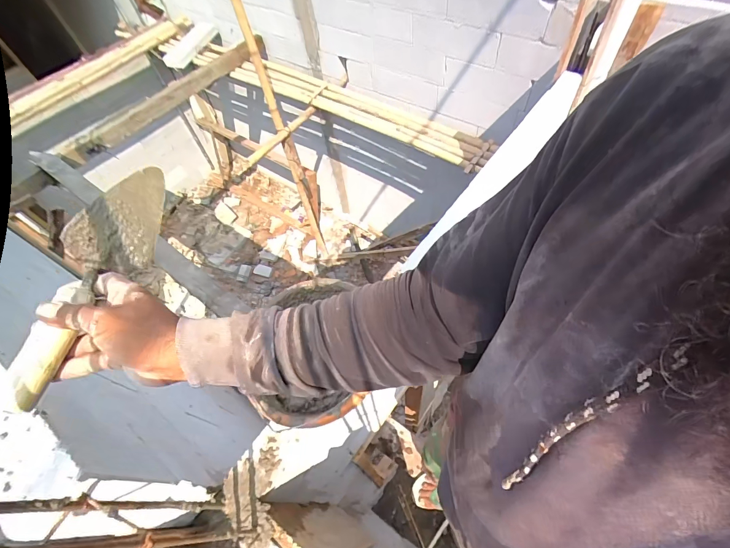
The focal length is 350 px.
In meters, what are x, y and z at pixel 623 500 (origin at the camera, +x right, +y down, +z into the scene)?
(0.132, 0.116, 0.171)

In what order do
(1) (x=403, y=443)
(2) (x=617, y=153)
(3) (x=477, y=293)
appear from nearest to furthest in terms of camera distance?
(2) (x=617, y=153) < (3) (x=477, y=293) < (1) (x=403, y=443)

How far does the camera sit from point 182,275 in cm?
187.6

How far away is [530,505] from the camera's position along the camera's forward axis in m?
0.234

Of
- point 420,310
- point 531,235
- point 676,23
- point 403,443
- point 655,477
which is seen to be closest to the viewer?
point 655,477

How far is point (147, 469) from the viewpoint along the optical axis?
487mm

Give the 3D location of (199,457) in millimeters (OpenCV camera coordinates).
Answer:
(-341, 382, 729)

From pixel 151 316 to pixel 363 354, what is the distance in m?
0.209

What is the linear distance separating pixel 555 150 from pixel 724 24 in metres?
0.091

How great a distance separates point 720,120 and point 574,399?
15.6 centimetres

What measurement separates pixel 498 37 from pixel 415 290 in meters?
2.607

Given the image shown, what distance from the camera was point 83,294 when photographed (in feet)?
1.224

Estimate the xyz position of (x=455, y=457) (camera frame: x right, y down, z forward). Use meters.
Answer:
(0.098, 0.198, 0.367)

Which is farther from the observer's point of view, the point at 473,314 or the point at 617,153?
the point at 473,314

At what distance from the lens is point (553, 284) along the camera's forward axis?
216mm

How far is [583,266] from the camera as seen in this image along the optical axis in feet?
0.647

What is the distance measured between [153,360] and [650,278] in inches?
15.03

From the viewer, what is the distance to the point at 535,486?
8.95 inches

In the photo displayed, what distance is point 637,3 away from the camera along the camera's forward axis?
1729 millimetres

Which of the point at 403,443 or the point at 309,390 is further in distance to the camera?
the point at 403,443

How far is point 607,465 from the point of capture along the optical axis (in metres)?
0.178

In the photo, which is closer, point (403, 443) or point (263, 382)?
point (263, 382)

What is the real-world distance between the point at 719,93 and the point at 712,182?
4.8cm
